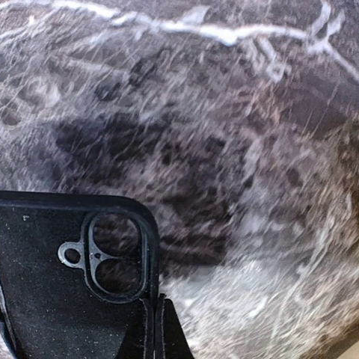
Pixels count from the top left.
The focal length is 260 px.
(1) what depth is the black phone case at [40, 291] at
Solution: Roughly 89 millimetres
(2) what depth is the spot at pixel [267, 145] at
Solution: Roughly 106 millimetres
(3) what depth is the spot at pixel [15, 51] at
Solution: Roughly 102 millimetres
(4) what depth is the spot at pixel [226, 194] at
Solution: Roughly 111 millimetres
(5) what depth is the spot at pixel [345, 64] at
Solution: Roughly 97 millimetres
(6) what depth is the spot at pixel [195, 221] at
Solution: Roughly 114 millimetres
